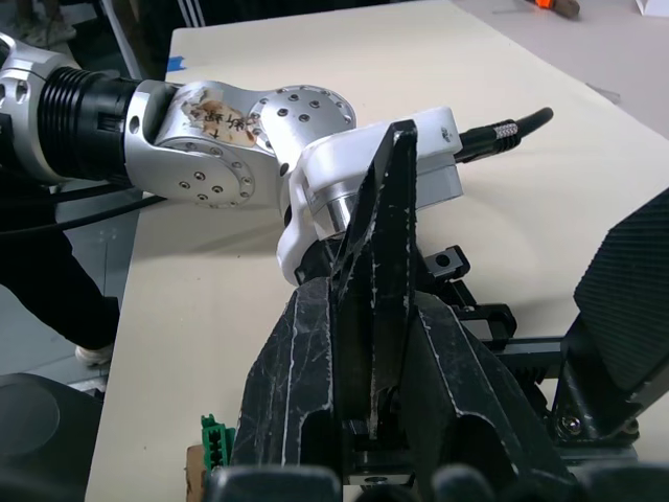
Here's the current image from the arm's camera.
What is the depth value of point (316, 143)?
=> 5.2 inches
Length of the straight line joining point (300, 182) and point (361, 267)?
=> 3.1 inches
From this vantage point, how far off is point (300, 182)?
=> 5.7 inches
